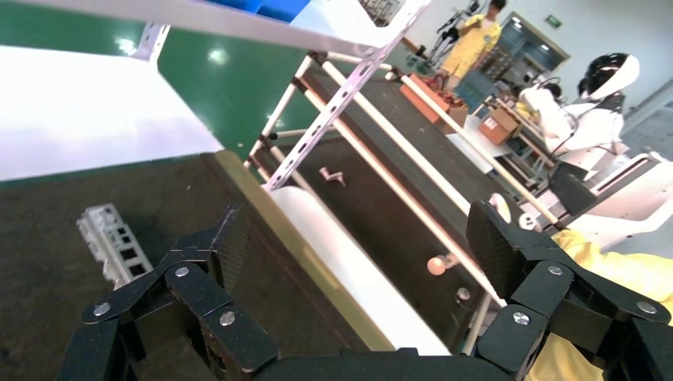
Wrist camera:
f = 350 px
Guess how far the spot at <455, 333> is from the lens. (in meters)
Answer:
about 1.318 meters
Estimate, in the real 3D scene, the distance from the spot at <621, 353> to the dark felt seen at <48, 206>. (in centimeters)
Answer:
about 46.1 centimeters
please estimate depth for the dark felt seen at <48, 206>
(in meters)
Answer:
about 0.356 meters
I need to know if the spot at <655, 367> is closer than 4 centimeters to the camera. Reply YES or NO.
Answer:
NO
